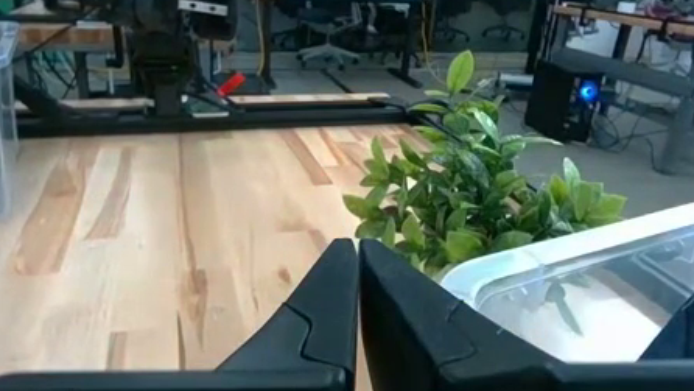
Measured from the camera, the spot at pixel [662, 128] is 362.8 cm away.
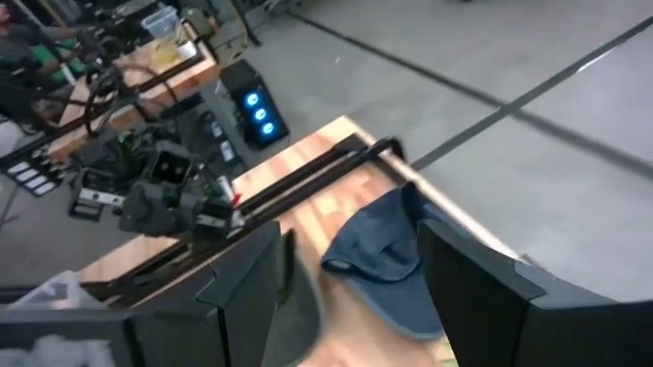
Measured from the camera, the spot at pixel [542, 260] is 126.7 cm away.
